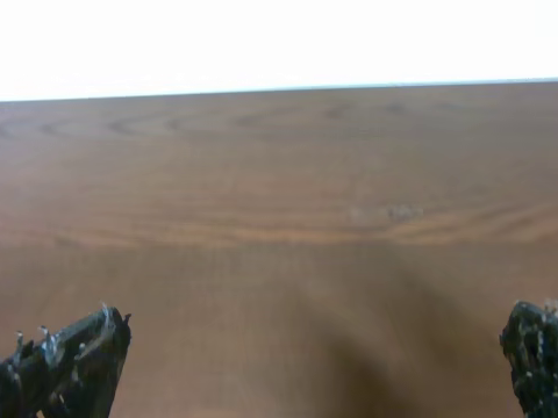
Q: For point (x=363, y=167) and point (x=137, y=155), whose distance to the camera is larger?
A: Point (x=137, y=155) lies farther out.
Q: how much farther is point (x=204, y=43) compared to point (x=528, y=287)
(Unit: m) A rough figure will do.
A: Close to 0.29 meters.
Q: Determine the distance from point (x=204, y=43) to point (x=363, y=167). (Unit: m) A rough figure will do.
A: Best guess: 0.33 meters.
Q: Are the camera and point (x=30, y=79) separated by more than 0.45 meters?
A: Yes.
